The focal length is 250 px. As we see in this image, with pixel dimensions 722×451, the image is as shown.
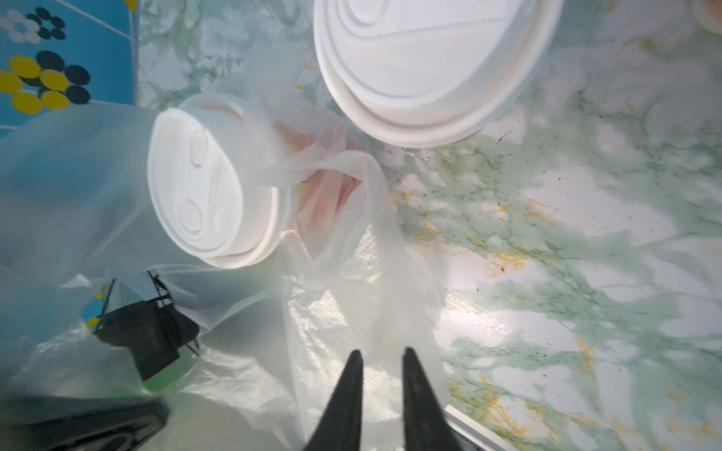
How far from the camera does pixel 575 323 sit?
23.3 cm

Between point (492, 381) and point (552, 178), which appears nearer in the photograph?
point (552, 178)

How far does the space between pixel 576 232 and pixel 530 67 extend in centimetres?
20.0

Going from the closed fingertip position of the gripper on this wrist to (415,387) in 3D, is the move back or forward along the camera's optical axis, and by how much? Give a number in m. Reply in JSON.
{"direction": "back", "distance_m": 0.021}

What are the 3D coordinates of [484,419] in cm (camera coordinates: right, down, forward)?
(12.1, 20.5, 27.8)

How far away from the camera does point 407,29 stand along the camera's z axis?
0.273 ft

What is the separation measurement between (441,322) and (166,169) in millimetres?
268

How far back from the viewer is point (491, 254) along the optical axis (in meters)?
0.250

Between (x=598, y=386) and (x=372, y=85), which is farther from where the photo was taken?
(x=598, y=386)

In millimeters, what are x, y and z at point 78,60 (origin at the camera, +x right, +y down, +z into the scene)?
(-448, -225, 379)

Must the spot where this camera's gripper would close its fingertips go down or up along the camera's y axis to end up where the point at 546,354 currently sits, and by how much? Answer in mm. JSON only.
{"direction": "down", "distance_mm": 71}

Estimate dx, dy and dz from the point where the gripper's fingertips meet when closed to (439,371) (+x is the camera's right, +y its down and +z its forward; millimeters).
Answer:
(71, 107, 189)

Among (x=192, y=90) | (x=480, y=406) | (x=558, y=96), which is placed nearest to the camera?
(x=558, y=96)

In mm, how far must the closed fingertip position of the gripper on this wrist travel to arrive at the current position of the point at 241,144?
109

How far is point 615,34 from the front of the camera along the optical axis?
0.195 meters

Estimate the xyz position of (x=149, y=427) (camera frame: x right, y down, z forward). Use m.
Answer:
(-0.127, 0.108, 0.142)

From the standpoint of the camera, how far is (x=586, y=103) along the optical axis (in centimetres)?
20.7

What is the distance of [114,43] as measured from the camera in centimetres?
40.1

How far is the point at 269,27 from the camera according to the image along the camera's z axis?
0.298 m

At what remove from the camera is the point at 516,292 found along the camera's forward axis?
0.810 ft

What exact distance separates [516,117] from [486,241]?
0.109m

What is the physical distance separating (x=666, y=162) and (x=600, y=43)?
0.333ft

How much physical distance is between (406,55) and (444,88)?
17 millimetres

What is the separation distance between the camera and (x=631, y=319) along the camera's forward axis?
21.8cm

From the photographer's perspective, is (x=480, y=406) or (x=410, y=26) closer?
(x=410, y=26)

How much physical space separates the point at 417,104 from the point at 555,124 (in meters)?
0.195

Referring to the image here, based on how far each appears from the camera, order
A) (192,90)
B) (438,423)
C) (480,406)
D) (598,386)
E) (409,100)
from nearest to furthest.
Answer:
1. (438,423)
2. (409,100)
3. (598,386)
4. (480,406)
5. (192,90)
